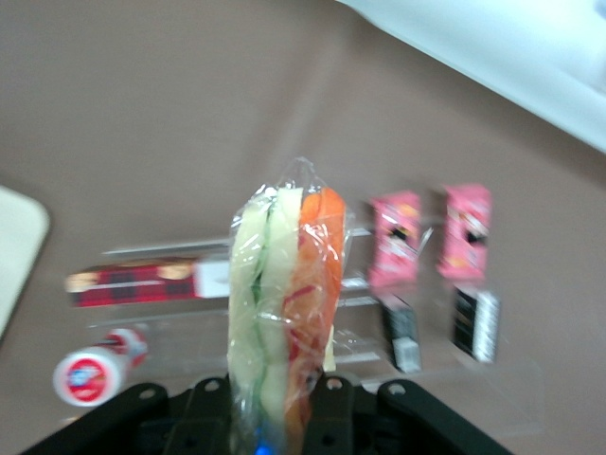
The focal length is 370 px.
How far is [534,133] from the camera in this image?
0.545 metres

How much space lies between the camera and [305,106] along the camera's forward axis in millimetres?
525

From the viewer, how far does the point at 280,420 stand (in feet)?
0.349

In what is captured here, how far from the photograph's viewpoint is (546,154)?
0.547 m

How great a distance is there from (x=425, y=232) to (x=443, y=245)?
33 mm

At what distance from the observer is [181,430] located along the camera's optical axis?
0.081m

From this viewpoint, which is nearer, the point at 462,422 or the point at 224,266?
the point at 462,422

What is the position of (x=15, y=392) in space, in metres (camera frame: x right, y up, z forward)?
(-0.417, -0.236, 0.518)

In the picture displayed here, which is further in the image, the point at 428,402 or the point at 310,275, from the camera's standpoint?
the point at 310,275

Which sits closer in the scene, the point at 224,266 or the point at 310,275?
the point at 310,275

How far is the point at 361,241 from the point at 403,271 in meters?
0.083

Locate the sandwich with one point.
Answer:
[286, 303]

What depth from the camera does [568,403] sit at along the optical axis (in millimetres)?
564

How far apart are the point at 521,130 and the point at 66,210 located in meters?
0.674

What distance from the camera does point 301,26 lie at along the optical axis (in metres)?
0.520

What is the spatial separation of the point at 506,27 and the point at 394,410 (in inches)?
23.41

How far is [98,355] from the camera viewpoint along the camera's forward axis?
1.169 feet

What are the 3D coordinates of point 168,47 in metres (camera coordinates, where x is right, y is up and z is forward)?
(-0.197, 0.255, 0.512)
